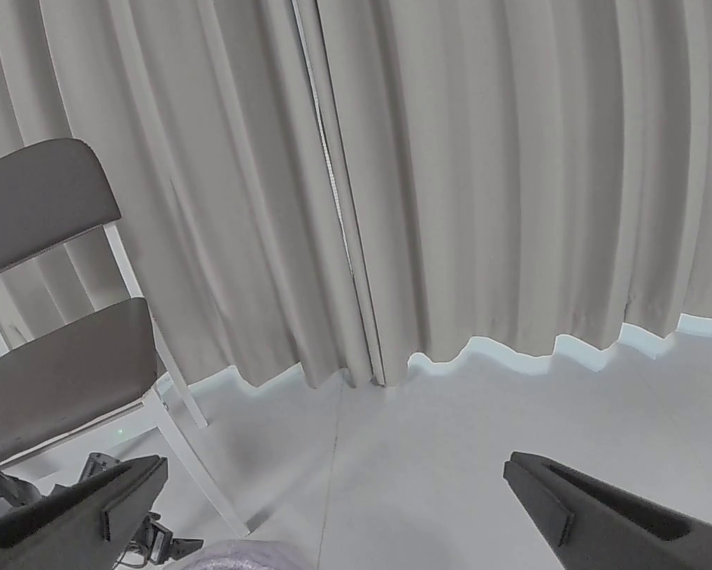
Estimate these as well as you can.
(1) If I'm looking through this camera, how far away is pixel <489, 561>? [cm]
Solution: The depth is 51.6 centimeters.
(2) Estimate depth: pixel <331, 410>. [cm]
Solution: Approximately 91.4 centimeters.
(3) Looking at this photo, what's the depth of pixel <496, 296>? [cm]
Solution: The camera is 90.9 centimeters from pixel <496, 296>.
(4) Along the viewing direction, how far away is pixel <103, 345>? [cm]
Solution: Approximately 51.5 centimeters.
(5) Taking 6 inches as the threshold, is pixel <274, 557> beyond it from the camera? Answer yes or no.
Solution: Yes.
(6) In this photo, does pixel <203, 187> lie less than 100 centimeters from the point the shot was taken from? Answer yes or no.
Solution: Yes.
